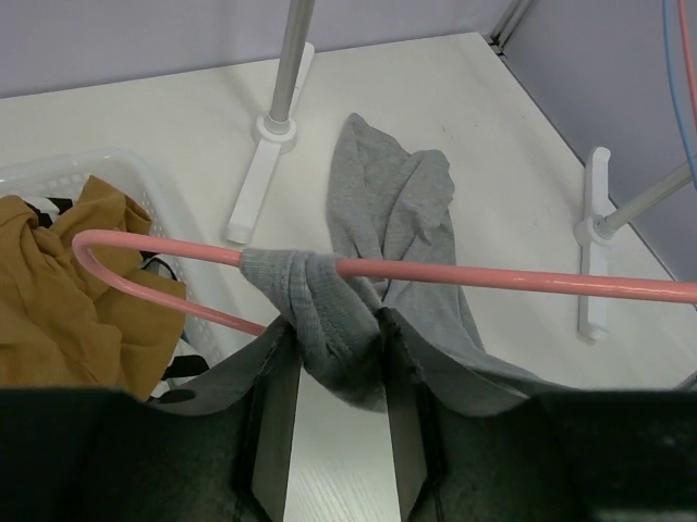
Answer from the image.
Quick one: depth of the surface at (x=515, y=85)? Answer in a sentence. Relative to the camera, the surface at (x=515, y=85) sits at a depth of 31.6 in.
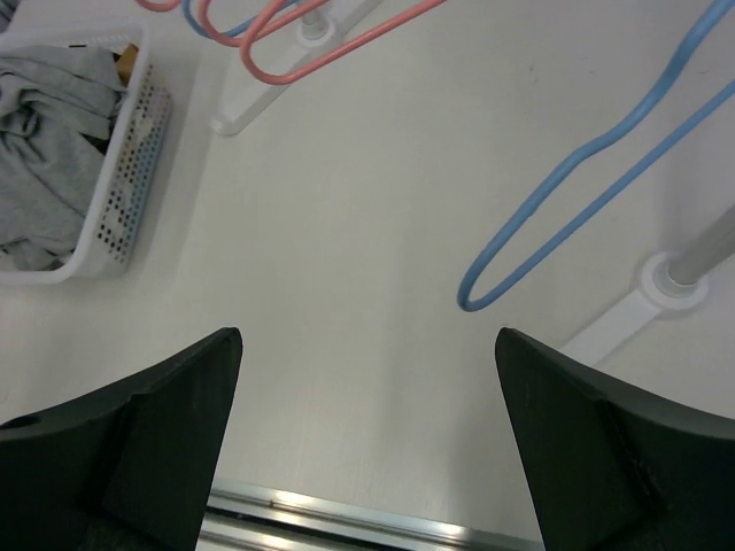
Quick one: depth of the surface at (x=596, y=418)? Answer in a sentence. Relative to the camera, the surface at (x=596, y=418) sits at a depth of 3.3 in.
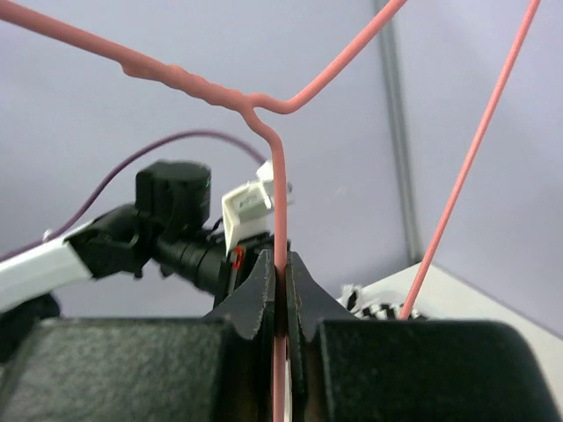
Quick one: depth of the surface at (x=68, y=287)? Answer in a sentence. Relative to the camera, the surface at (x=68, y=287) sits at a depth of 29.6 in.
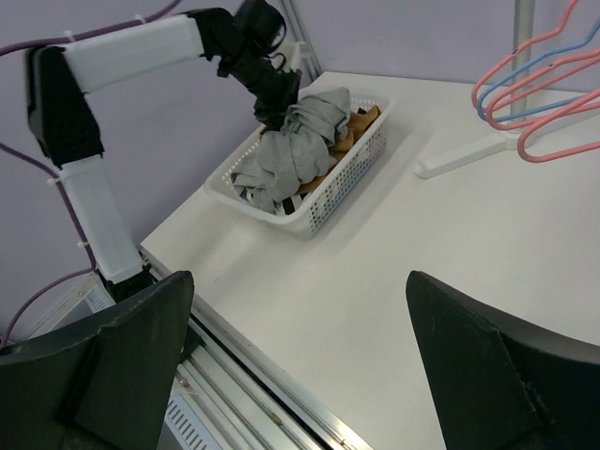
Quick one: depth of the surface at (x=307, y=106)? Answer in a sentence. Relative to the camera, the surface at (x=307, y=106) sits at a depth of 25.9 in.
